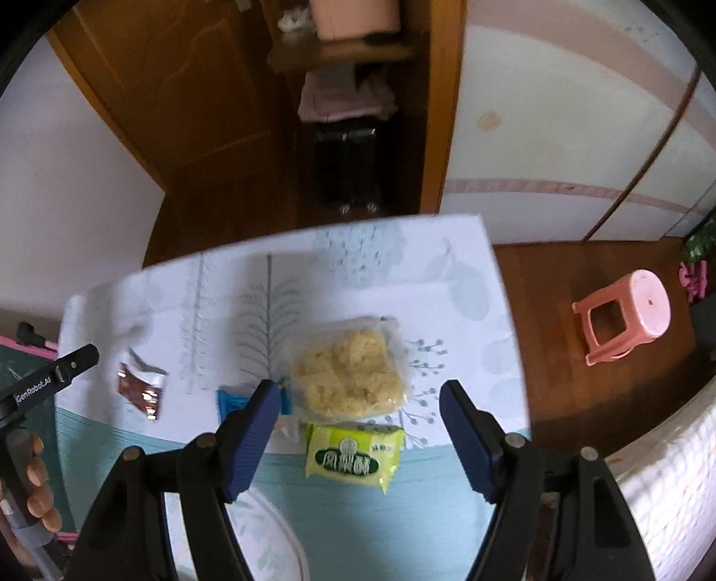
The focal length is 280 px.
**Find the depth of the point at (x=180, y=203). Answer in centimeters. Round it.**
The estimated depth of the point at (x=180, y=203) from the camera is 122 cm.

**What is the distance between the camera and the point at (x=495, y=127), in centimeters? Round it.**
Seen from the camera, the point at (x=495, y=127) lies at a depth of 48 cm.

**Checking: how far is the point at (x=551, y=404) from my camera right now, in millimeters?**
The distance between the lens and the point at (x=551, y=404) is 716 mm.

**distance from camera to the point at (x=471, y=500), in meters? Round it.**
The camera is separated from the point at (x=471, y=500) by 0.16 m.

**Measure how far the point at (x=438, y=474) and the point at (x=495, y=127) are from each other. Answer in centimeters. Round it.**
The point at (x=438, y=474) and the point at (x=495, y=127) are 63 cm apart.

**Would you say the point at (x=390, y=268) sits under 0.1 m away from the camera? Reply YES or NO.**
NO

